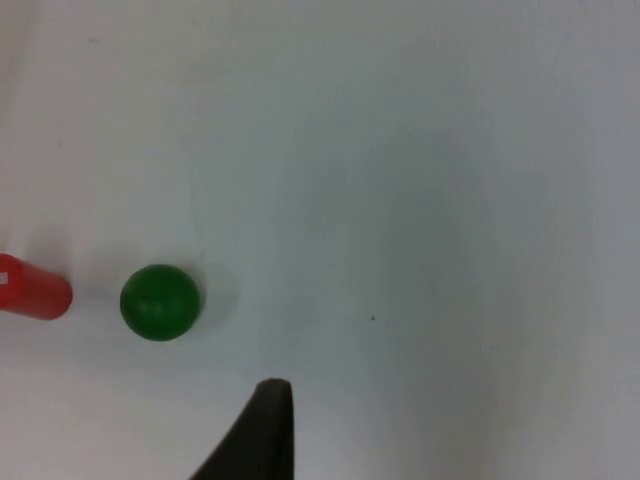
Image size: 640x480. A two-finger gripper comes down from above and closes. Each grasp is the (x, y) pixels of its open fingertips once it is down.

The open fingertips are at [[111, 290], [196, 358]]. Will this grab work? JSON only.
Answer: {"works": true}

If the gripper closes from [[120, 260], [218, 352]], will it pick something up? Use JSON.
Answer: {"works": true}

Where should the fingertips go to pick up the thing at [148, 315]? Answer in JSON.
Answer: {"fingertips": [[138, 356], [195, 258]]}

